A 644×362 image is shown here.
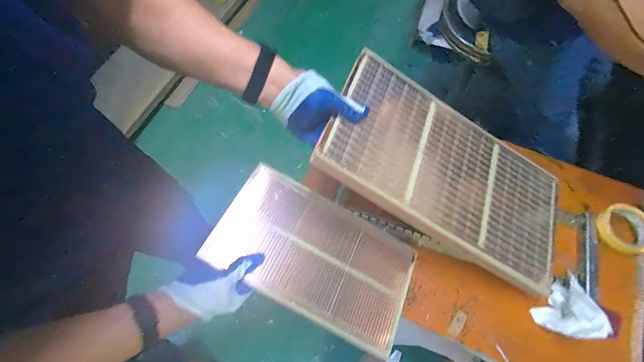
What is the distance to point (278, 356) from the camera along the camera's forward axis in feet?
3.62

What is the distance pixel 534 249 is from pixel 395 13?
1605 mm

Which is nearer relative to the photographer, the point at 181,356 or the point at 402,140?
the point at 402,140

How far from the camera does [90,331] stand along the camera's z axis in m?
0.37

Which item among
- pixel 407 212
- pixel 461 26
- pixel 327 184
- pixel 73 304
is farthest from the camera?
pixel 461 26

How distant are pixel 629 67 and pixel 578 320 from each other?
1.413 feet

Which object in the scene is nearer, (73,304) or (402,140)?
(73,304)

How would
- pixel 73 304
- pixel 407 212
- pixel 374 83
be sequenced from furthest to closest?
pixel 374 83, pixel 407 212, pixel 73 304

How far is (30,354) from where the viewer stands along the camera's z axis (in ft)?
1.07

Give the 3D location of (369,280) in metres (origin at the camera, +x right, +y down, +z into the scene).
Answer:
(0.083, 0.176, 0.549)

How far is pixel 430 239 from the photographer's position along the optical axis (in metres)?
0.63

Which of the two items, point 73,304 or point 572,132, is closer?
point 73,304

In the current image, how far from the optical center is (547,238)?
1.924 feet

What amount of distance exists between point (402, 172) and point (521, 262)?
26.9cm

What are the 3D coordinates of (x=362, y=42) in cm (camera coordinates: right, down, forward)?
(25.5, -88.2, 197.6)

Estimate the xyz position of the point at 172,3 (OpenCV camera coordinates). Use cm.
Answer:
(-18.4, -21.8, 38.2)

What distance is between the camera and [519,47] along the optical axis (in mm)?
795

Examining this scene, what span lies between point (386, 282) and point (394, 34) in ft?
5.28

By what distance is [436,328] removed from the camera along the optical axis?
58.2cm

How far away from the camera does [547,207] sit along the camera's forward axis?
615mm

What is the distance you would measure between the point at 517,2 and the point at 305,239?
0.74 m

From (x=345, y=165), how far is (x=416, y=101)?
8.62 inches

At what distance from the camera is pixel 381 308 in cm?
53.8
